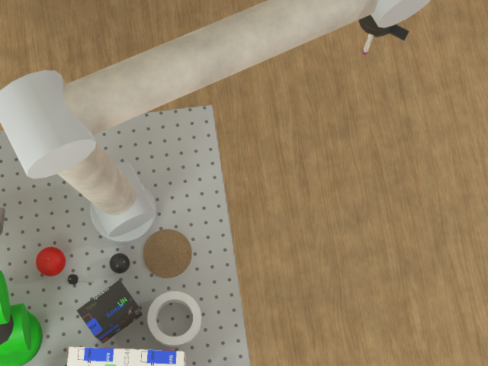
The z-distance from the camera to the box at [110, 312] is 6 feet.
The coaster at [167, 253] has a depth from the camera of 6 feet.
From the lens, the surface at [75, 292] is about 6 feet away.
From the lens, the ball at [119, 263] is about 6 feet away.
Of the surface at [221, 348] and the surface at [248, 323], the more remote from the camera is the surface at [248, 323].
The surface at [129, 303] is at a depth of 6 feet.
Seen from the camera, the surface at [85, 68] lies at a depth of 9 feet.
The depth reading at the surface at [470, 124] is 9 feet.
